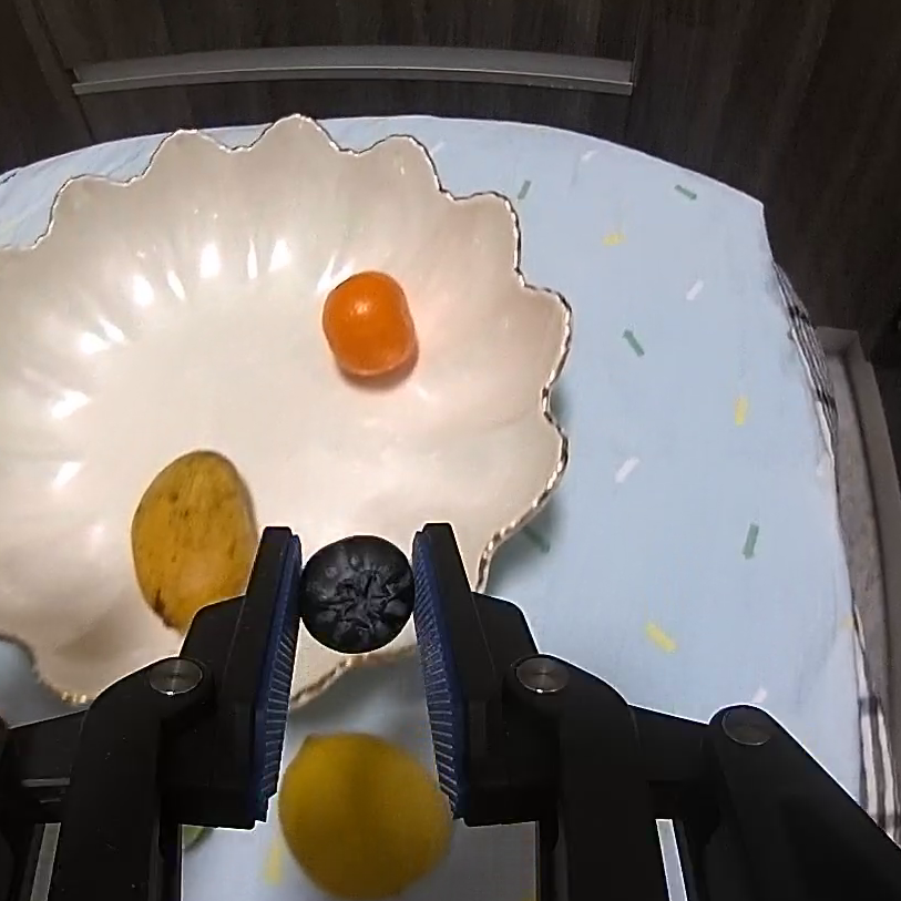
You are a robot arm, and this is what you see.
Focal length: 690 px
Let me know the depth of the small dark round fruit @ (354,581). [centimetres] 10.9 centimetres.
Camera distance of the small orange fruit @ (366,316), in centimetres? 29.1 centimetres.
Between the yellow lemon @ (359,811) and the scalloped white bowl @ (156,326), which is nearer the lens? The yellow lemon.
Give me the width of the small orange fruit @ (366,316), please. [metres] 0.037 metres.
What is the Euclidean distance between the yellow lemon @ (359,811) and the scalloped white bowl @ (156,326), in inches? 10.1 inches.
